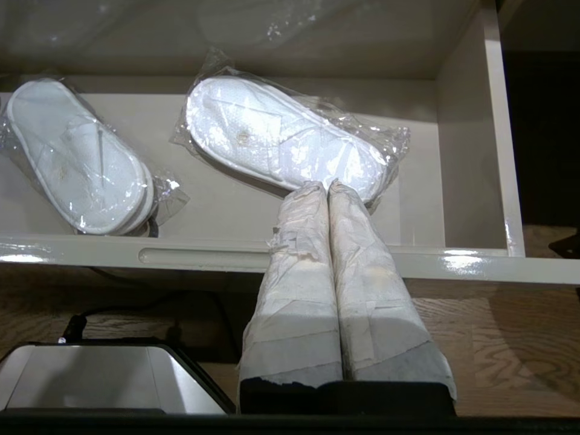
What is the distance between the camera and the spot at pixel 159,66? Approximately 54.6 cm.
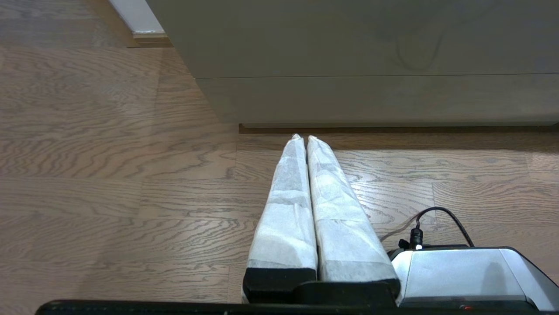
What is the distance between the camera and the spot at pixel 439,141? Approximately 91.2 cm.
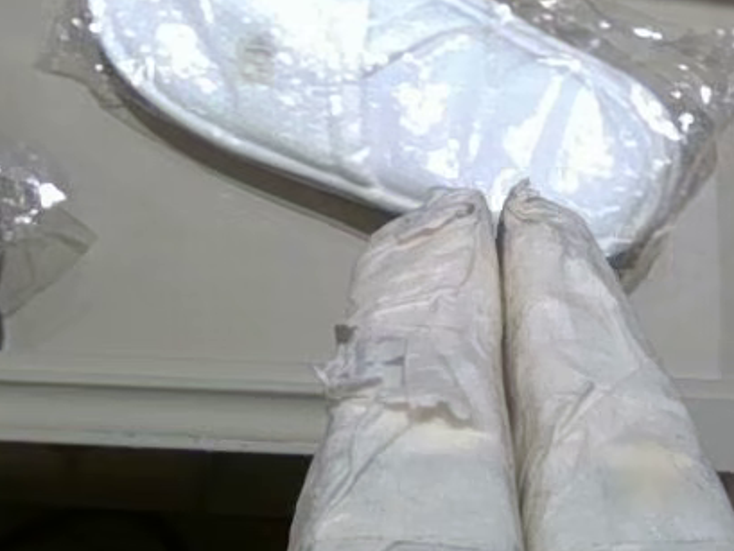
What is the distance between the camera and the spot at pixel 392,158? Approximately 48.0 cm.
